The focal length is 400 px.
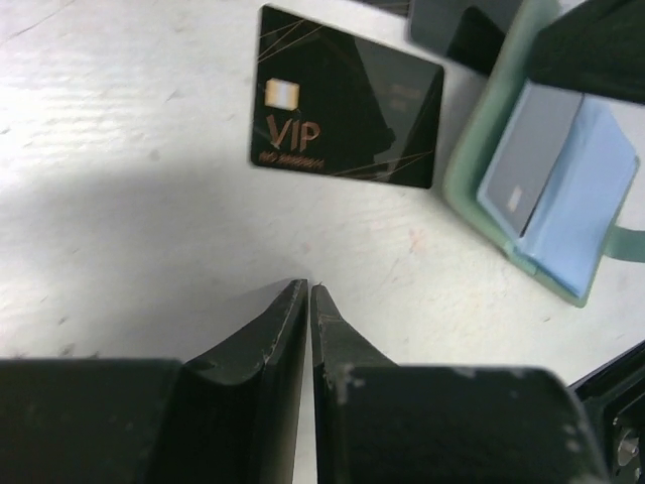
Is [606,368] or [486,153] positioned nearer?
[486,153]

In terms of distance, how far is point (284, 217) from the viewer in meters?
0.144

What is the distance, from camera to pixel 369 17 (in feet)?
0.486

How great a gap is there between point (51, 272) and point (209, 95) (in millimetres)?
71

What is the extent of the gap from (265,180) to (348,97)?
1.80 inches

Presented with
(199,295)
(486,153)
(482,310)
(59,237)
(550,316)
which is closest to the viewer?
(59,237)

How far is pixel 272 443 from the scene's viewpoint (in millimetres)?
83

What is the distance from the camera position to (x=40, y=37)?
0.103 m

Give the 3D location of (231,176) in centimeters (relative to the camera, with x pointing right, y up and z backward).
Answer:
(-3.0, 2.3, -13.3)

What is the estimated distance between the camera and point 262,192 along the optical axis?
0.456ft

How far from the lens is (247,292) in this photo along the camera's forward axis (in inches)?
5.59

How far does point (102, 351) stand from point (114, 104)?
2.94 inches

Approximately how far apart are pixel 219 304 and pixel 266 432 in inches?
2.74

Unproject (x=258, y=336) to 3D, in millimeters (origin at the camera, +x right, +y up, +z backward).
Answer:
(-15, -21, -93)

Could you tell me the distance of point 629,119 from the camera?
0.244 m

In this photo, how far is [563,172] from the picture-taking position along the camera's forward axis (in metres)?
0.202

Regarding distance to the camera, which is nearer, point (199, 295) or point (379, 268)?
point (199, 295)
